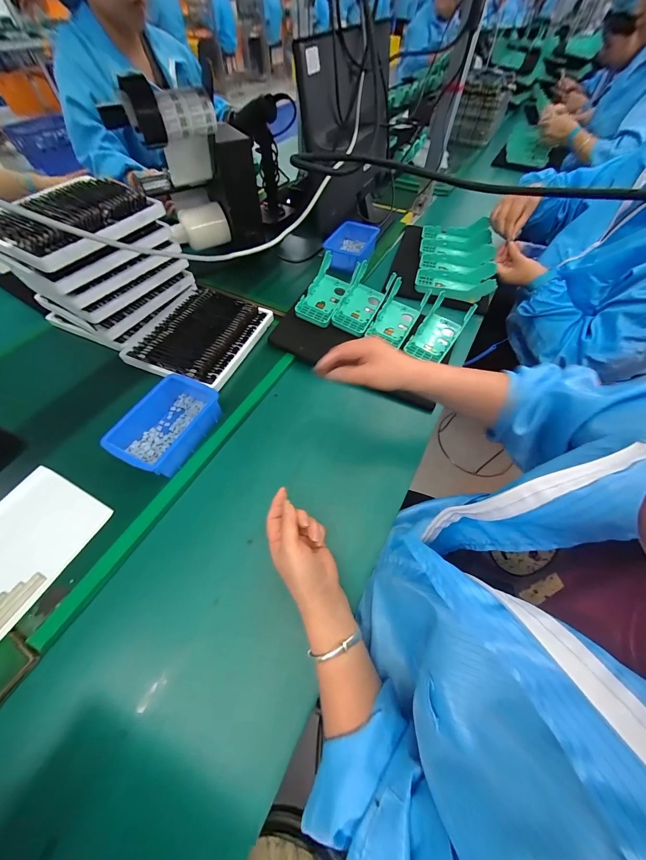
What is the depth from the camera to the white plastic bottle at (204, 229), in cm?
63.6
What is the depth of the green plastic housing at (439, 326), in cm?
55.4
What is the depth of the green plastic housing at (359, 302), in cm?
57.7
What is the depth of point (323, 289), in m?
0.563
